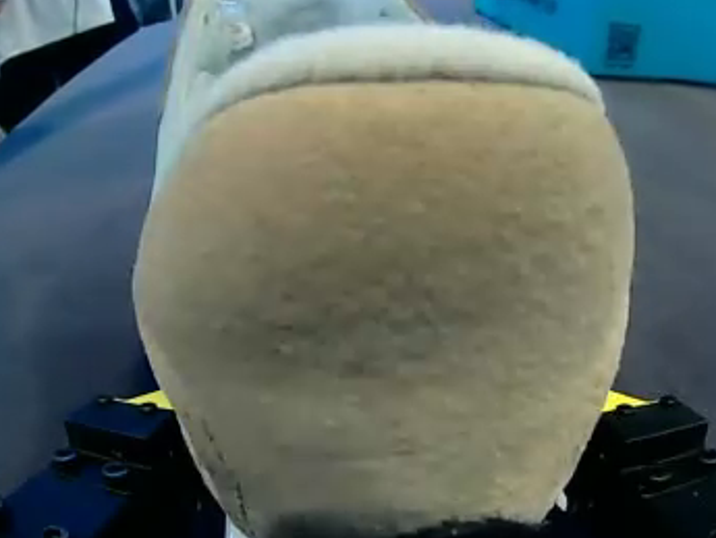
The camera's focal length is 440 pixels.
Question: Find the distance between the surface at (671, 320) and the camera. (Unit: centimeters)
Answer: 14.7 centimeters

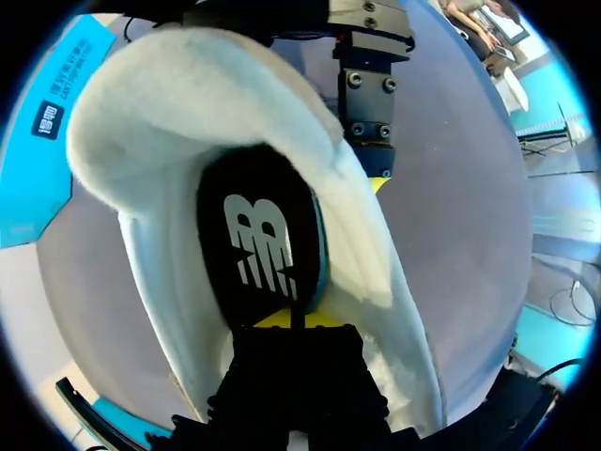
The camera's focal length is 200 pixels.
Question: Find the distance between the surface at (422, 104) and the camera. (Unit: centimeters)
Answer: 12.8 centimeters

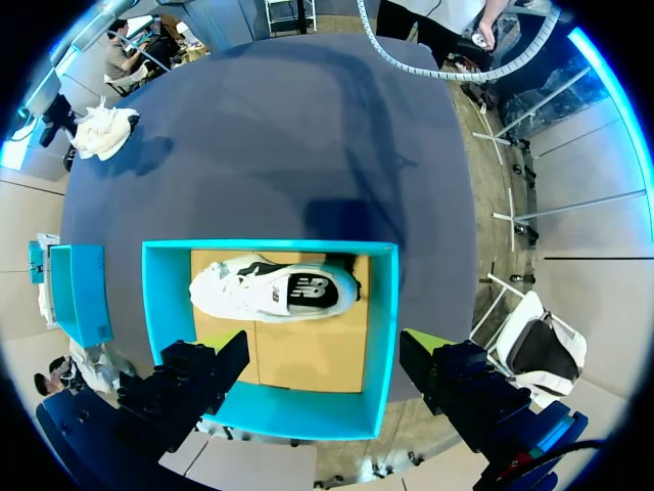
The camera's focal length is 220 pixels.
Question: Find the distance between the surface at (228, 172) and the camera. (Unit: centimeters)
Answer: 39.4 centimeters

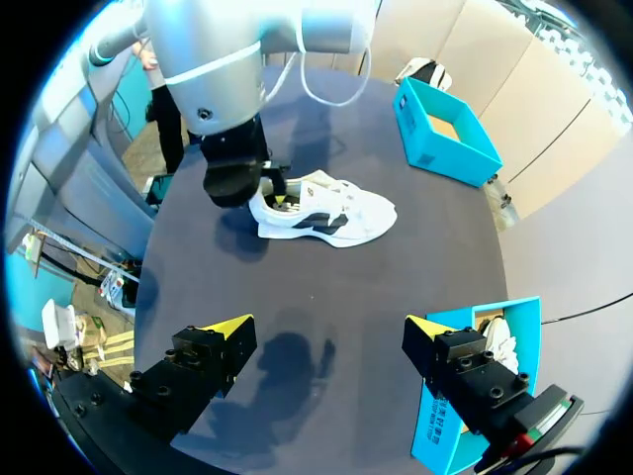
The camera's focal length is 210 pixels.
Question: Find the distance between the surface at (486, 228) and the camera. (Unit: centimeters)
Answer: 52.1 centimeters

